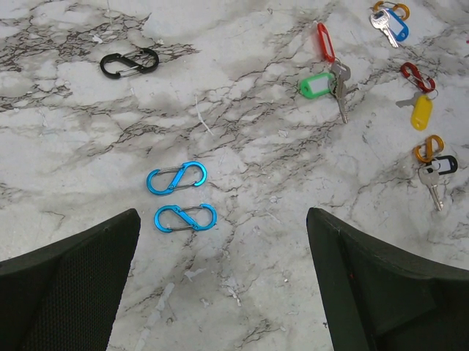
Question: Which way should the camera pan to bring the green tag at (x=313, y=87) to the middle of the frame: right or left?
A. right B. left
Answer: A. right

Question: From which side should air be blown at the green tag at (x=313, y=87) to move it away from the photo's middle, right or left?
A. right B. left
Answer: B. left

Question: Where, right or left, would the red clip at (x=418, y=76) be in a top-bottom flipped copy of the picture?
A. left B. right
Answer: B. right

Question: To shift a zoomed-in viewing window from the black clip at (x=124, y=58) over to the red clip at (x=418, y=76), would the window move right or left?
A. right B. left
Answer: A. right

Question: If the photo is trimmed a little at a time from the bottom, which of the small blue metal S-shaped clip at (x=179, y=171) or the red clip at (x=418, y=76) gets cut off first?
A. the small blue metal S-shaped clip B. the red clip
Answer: A. the small blue metal S-shaped clip

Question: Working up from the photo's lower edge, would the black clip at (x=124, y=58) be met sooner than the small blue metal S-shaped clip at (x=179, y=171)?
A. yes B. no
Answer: B. no

